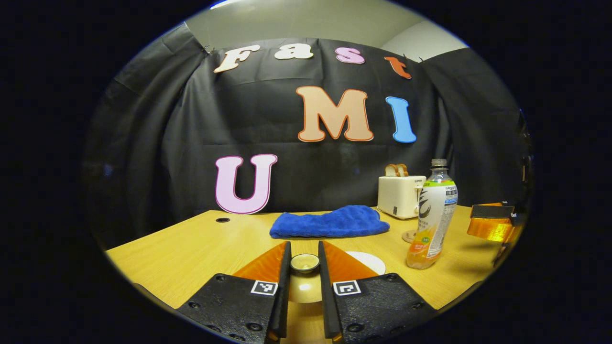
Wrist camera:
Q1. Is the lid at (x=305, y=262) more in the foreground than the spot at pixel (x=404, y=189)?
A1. yes

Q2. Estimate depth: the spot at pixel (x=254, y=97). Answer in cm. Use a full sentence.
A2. The spot at pixel (x=254, y=97) is at a depth of 66.4 cm.

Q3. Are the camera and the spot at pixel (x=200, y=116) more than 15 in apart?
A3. yes

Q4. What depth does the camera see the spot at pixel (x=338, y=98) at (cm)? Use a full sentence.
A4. The spot at pixel (x=338, y=98) appears at a camera distance of 68.4 cm.

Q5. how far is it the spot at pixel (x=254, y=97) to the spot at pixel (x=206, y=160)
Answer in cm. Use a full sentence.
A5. Measured in 3D, the distance from the spot at pixel (x=254, y=97) to the spot at pixel (x=206, y=160) is 43.7 cm.

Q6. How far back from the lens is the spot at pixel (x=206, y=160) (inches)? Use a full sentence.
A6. The camera sees the spot at pixel (x=206, y=160) at a depth of 25.4 in.

